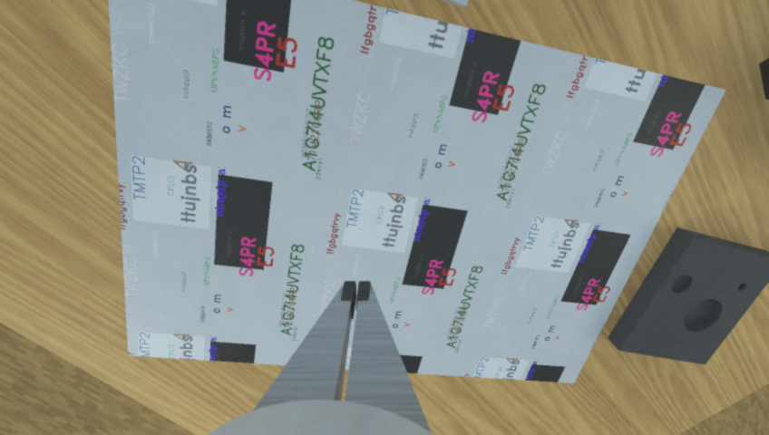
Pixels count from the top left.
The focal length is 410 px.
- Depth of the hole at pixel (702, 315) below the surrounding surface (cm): 0.6
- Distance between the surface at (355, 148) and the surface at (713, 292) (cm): 24.4
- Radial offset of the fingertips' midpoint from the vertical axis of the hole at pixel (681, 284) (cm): 20.8
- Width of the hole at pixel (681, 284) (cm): 1.3
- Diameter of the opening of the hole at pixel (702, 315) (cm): 2.6
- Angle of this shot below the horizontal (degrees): 64
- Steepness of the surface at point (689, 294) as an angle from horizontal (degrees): 1
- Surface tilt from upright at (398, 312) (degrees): 90
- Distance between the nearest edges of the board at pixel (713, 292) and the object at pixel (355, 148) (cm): 0.8
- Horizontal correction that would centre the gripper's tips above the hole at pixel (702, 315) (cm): 23.9
